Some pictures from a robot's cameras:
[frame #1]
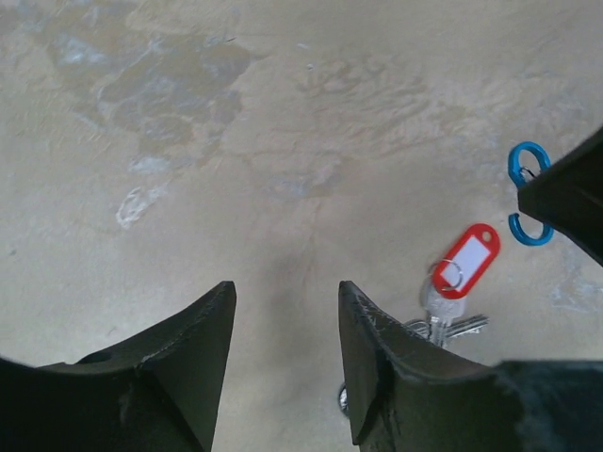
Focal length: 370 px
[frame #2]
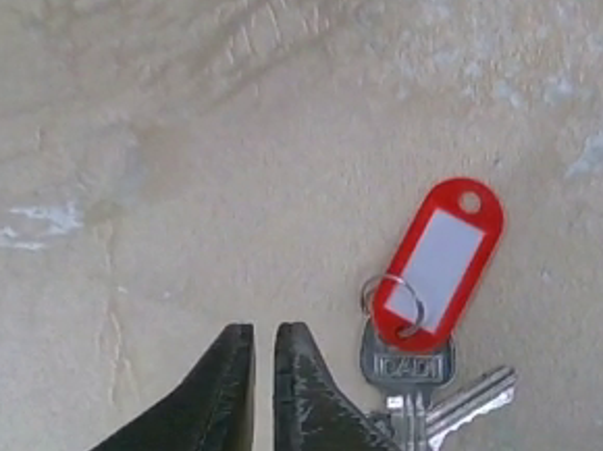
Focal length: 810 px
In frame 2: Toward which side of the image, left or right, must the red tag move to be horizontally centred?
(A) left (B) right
(A)
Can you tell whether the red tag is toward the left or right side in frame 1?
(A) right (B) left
(A)
